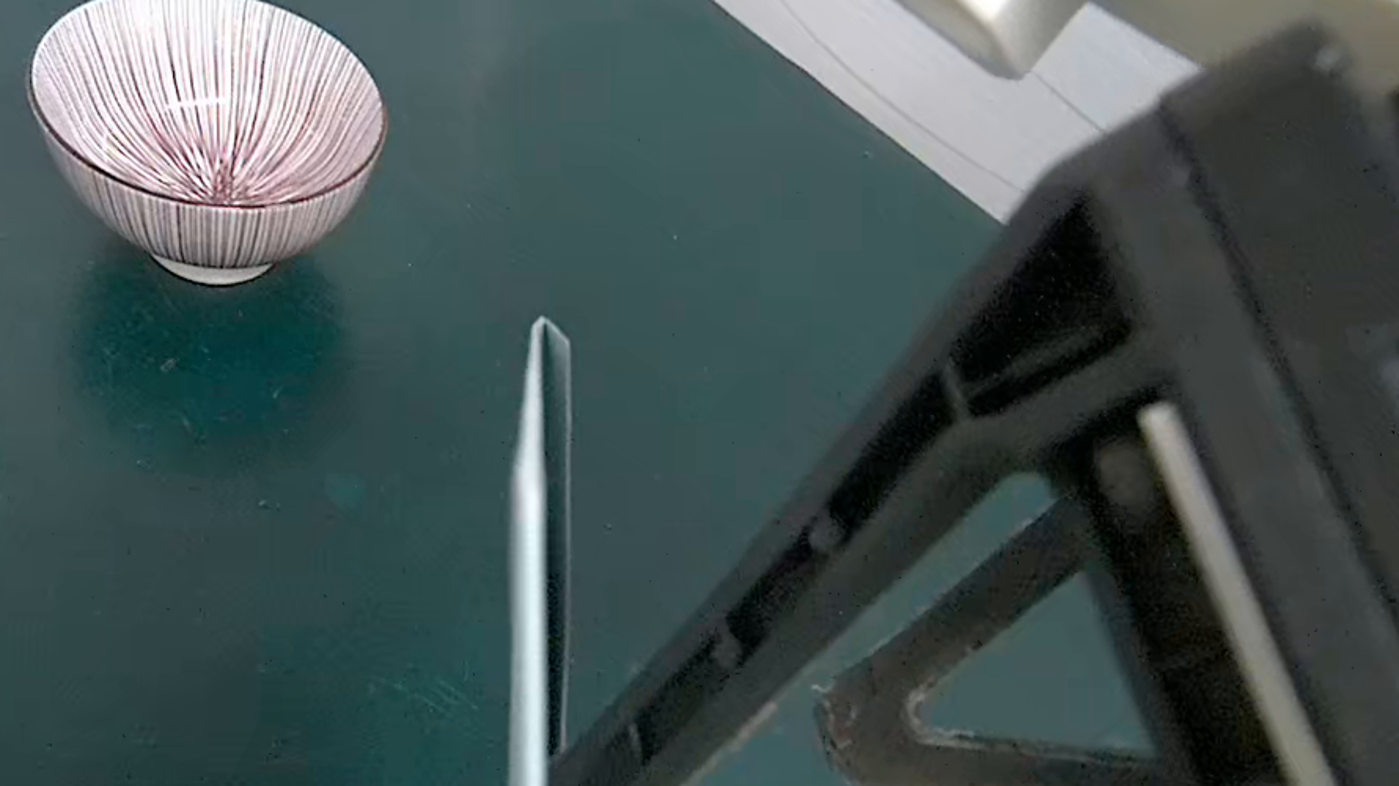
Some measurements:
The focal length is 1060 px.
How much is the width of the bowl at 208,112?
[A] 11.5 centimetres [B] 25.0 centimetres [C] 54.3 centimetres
[A]
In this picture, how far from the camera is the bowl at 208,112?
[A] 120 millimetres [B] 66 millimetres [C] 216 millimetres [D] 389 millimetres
[D]
